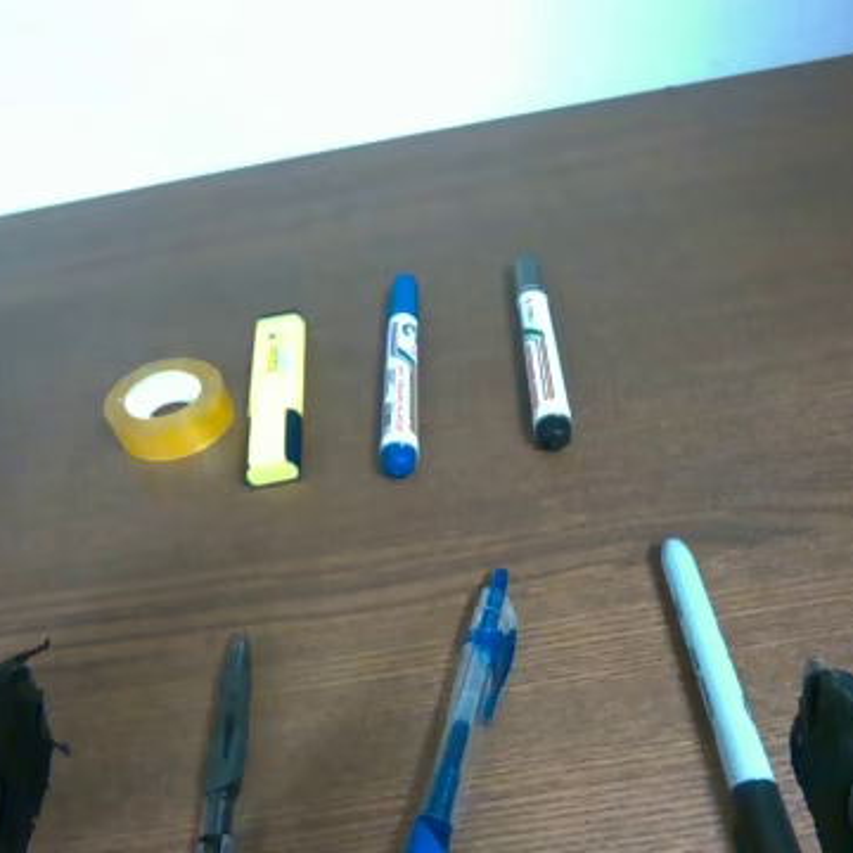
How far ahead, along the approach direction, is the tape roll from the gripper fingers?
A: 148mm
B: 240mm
B
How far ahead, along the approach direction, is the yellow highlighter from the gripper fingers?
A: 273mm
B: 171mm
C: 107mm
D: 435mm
A
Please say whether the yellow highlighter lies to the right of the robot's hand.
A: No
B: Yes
A
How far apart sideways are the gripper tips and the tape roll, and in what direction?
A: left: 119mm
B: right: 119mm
A
